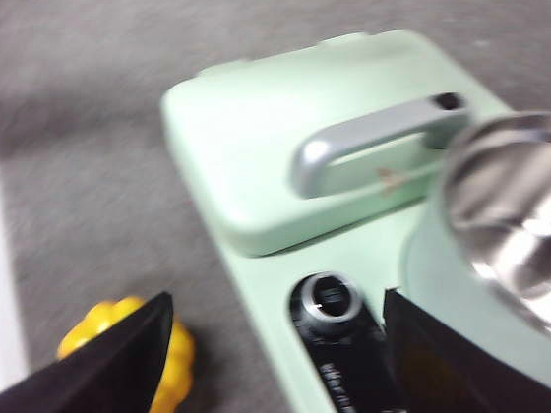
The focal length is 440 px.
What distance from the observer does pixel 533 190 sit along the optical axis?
11.43 inches

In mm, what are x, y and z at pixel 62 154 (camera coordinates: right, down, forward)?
(-203, -49, 425)

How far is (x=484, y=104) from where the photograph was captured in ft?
1.184

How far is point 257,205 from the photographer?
287 millimetres

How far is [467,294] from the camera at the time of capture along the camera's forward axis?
217 millimetres

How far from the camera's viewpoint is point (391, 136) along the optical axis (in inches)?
11.07

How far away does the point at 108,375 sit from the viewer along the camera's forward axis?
86mm

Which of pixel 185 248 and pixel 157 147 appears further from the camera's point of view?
pixel 157 147

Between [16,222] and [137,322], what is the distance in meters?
0.331

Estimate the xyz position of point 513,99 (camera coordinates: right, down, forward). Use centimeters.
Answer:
(27.4, -12.3, 51.0)

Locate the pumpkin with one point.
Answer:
(92, 325)

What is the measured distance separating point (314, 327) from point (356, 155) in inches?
4.82

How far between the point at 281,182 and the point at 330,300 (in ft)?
0.279

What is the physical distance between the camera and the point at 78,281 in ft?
1.133

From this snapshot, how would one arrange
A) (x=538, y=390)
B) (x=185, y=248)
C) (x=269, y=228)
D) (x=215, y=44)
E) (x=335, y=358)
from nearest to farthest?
(x=538, y=390) → (x=335, y=358) → (x=269, y=228) → (x=185, y=248) → (x=215, y=44)

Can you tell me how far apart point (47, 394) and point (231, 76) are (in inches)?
12.94

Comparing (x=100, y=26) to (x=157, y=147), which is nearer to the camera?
(x=157, y=147)

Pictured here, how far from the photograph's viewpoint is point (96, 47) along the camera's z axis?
53.4 centimetres
